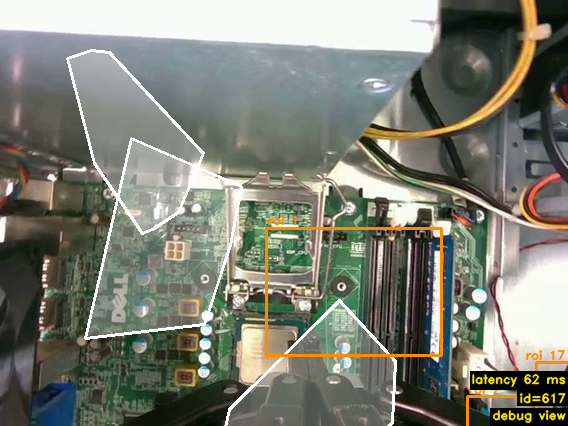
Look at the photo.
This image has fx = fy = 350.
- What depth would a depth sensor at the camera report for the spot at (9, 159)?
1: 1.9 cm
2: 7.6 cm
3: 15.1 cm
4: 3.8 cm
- 3
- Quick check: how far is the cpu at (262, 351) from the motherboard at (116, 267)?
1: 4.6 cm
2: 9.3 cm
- 2
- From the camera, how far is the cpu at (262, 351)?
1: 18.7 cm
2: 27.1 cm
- 1
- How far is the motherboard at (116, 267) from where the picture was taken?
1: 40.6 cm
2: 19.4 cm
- 2
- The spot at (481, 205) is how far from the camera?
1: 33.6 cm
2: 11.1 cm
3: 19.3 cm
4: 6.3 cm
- 3
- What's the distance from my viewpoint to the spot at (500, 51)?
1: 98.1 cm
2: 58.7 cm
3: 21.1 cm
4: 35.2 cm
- 3
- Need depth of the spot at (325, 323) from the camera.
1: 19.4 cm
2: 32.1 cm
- 1
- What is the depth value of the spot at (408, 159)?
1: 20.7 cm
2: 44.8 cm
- 1
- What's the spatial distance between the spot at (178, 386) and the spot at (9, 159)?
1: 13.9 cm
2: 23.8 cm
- 1
